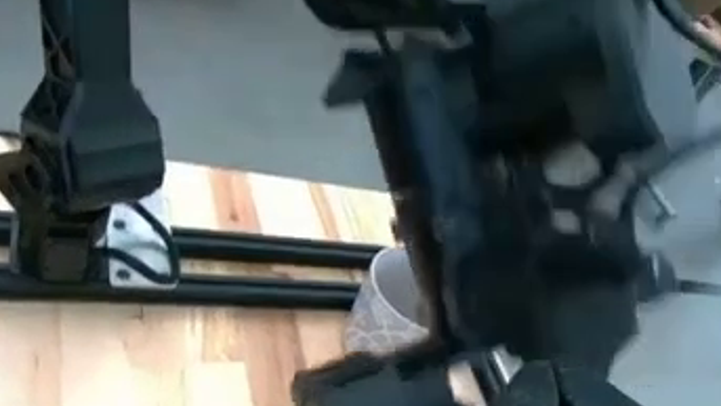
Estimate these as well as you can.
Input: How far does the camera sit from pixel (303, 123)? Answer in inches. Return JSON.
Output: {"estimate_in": 87.7}
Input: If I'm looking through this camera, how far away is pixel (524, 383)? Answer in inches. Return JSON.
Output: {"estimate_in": 3.5}
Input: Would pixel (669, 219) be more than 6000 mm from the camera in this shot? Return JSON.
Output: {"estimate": false}
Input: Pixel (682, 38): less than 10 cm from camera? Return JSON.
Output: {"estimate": false}
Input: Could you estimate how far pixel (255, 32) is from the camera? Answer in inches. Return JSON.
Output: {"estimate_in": 99.7}
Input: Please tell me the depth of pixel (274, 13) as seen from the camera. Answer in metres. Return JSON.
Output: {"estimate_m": 2.707}
